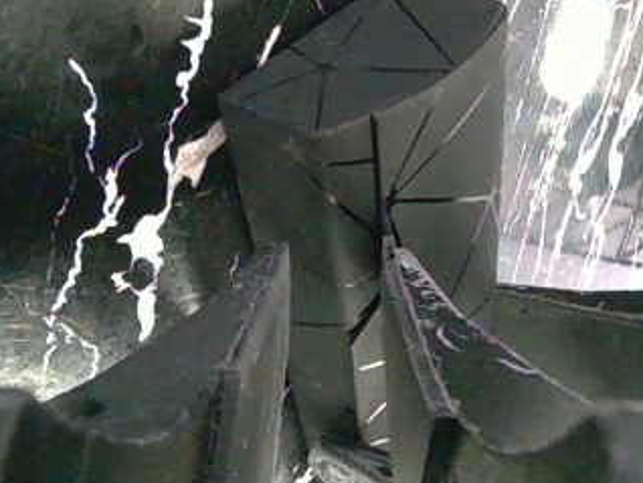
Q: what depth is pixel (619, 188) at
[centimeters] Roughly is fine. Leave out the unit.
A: 37
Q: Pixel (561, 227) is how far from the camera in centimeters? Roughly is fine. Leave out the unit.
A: 32
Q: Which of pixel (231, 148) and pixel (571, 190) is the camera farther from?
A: pixel (571, 190)
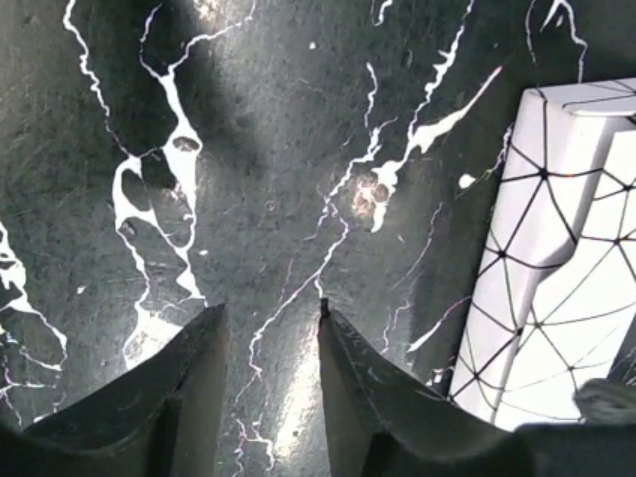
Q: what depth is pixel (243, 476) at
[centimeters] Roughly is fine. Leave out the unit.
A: 26
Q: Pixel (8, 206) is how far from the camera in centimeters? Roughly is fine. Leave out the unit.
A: 15
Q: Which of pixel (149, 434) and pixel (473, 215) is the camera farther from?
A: pixel (473, 215)
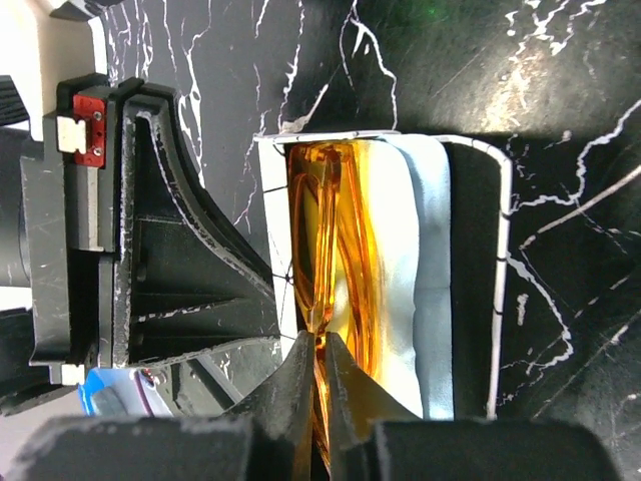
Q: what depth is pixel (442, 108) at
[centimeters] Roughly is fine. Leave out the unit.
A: 11
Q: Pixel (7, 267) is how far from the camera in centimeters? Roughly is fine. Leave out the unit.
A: 12
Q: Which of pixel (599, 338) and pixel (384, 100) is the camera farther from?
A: pixel (384, 100)
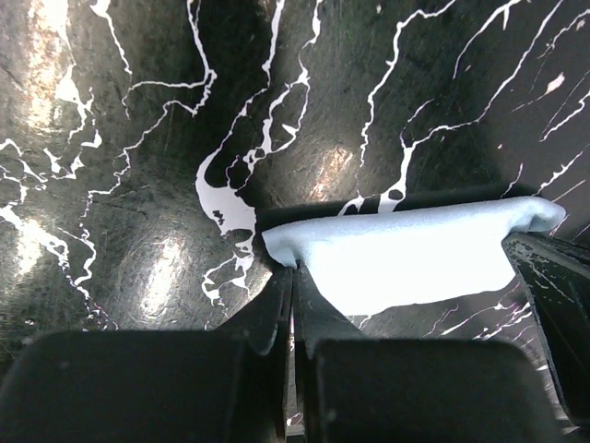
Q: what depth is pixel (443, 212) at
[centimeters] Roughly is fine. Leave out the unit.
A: 15
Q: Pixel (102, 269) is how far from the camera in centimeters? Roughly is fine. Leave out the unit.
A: 13
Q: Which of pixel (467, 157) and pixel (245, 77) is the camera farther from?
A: pixel (467, 157)
